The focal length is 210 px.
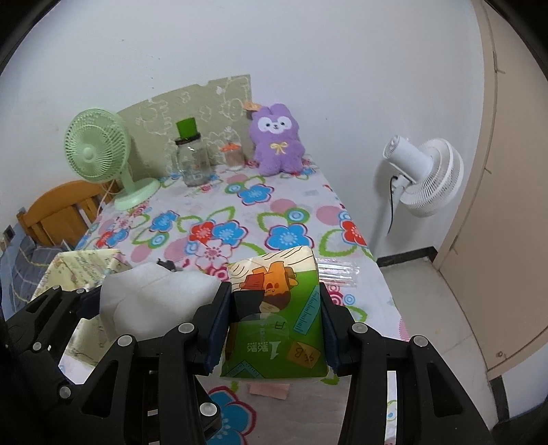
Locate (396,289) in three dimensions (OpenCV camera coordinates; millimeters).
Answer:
(704, 312, 1017)

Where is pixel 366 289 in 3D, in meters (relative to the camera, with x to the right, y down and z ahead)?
(0.130, 0.075, 0.262)

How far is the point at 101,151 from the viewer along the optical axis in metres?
0.361

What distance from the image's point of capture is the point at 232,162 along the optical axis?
58.5cm

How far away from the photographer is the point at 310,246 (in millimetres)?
336

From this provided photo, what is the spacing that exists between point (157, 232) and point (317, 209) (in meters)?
0.339

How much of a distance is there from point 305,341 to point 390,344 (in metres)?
0.038

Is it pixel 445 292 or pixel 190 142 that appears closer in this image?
pixel 190 142

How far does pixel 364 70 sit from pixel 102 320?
811 millimetres

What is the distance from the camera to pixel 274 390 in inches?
6.94

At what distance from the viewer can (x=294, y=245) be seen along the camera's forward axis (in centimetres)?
34.1

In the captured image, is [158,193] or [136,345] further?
[158,193]

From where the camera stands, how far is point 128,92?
0.441 metres

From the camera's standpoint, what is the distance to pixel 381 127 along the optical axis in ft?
1.999

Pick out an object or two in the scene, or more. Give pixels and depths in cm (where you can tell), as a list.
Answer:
- green cartoon-printed tissue pack [277,308]: 9.8 cm
- white floor fan [421,175]: 51.9 cm
- wooden chair [58,212]
- white pack [154,301]: 10.9 cm
- clear plastic pack [337,270]

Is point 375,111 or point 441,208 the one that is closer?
point 441,208

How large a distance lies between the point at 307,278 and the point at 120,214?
0.611 metres

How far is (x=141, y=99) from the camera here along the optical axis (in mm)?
471
